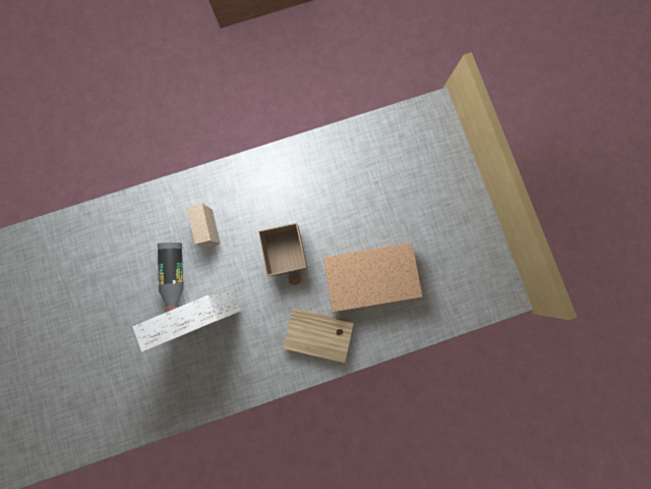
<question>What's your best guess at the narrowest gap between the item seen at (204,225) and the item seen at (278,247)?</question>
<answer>11 cm.</answer>
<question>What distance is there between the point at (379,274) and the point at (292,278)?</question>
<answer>22 cm.</answer>
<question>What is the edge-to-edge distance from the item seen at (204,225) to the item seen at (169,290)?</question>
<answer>5 cm.</answer>
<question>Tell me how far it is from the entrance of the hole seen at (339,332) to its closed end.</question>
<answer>2 cm.</answer>
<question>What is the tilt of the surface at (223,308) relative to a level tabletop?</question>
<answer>90°.</answer>
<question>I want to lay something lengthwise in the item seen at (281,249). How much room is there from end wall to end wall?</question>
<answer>10 cm.</answer>
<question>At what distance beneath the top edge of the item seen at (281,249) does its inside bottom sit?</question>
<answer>7 cm.</answer>
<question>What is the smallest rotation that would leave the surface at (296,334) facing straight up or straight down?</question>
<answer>0°.</answer>
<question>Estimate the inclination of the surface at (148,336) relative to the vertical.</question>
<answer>90°.</answer>
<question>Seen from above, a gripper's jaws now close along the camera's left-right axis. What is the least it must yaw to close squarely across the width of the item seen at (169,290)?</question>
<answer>9°.</answer>
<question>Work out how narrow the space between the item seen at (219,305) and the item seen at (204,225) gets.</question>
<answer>13 cm.</answer>
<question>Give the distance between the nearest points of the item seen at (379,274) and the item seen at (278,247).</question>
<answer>4 cm.</answer>
